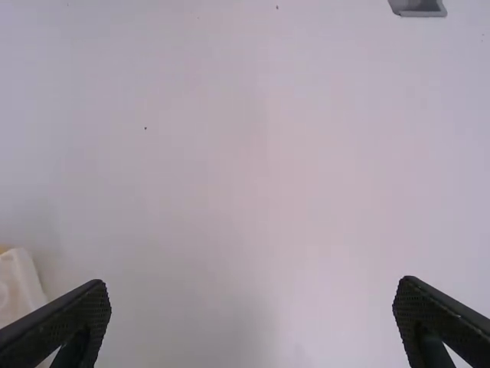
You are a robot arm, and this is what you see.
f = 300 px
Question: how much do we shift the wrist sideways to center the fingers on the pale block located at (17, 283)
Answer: Left: 11.2 cm

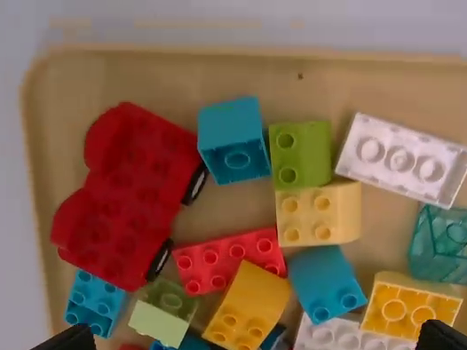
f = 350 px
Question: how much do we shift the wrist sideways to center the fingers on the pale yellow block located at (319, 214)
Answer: Right: 3.3 cm

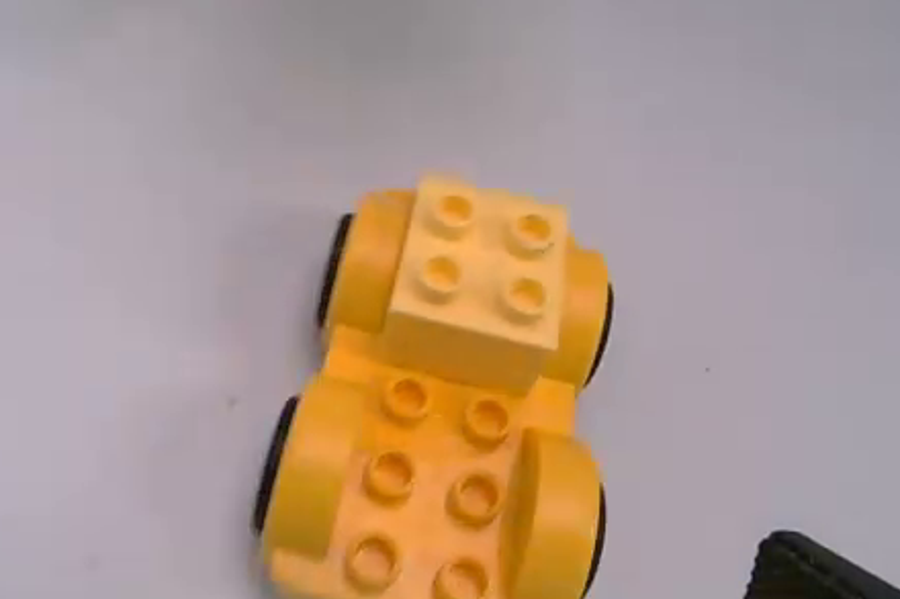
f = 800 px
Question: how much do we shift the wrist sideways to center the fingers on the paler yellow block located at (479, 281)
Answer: Right: 2.2 cm

